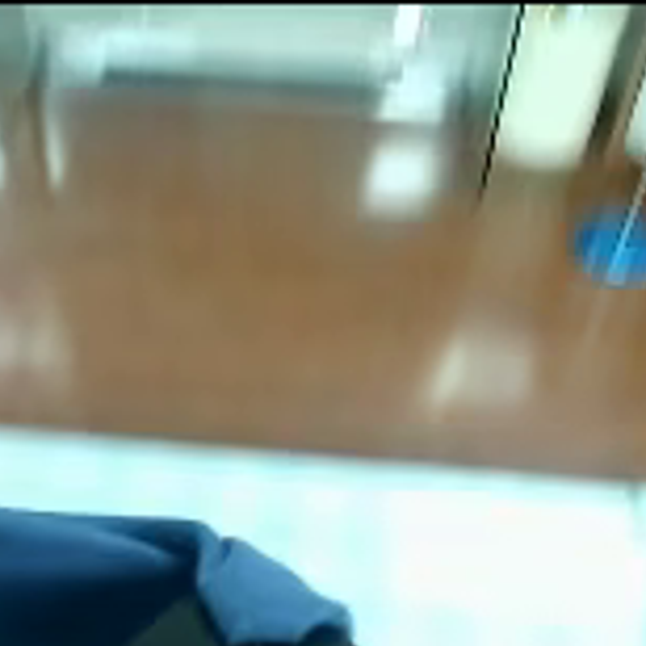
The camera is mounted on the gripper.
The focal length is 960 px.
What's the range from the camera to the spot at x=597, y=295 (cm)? 105 cm
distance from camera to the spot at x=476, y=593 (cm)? 78 cm
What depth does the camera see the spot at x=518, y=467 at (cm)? 88 cm
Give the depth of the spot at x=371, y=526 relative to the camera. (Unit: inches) 33 in
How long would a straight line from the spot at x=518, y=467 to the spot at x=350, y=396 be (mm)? 167 mm
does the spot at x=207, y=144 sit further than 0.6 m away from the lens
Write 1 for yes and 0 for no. 1
